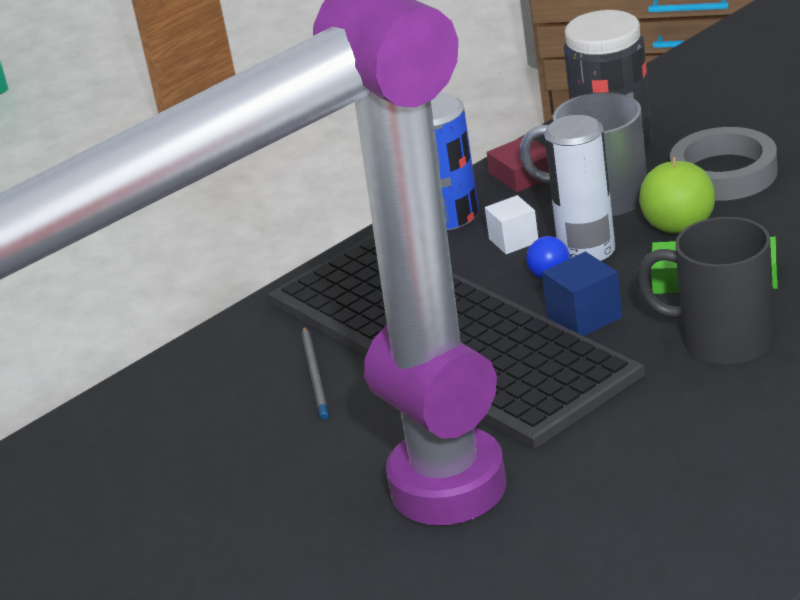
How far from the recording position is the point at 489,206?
6.182ft

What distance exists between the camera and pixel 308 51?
1358 mm

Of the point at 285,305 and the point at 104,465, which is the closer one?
the point at 104,465

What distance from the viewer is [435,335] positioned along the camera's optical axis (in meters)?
1.476

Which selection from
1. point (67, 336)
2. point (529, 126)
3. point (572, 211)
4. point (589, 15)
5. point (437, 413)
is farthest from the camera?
point (529, 126)

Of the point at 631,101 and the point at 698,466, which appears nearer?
the point at 698,466

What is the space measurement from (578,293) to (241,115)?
0.465 metres

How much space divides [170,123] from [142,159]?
3.1 centimetres

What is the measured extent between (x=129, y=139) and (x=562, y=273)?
0.513m

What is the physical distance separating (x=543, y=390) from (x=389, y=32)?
430 mm

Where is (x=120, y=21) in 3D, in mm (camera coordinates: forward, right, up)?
(4795, -674, 672)

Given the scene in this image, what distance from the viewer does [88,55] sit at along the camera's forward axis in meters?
4.654

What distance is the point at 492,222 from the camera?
1.879 m

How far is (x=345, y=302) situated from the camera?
1.813 meters

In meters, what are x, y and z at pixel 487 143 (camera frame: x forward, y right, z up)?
(4.008, 0.176, 0.316)

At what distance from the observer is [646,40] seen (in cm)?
363.6

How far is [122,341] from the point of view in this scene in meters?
3.581
